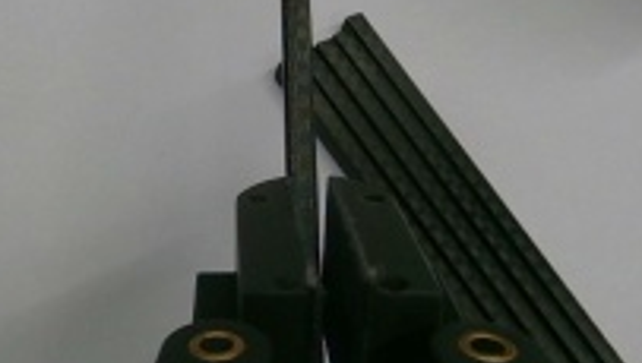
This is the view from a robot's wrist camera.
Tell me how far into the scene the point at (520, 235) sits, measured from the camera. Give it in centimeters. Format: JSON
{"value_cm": 17.6}
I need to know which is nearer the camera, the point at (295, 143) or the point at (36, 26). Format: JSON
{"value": "point at (295, 143)"}
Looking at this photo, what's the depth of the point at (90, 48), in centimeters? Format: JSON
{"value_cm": 17.4}
